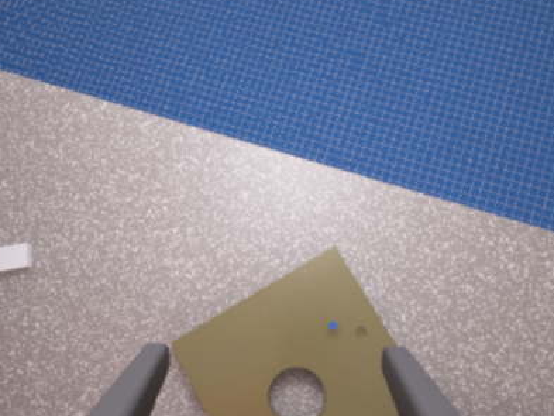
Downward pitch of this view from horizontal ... 75 degrees
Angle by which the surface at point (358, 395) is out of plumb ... 90 degrees
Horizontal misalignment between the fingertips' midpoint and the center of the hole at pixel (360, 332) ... 52mm
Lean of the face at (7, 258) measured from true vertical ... 90 degrees
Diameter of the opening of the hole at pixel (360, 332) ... 9mm
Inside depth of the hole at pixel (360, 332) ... 4mm
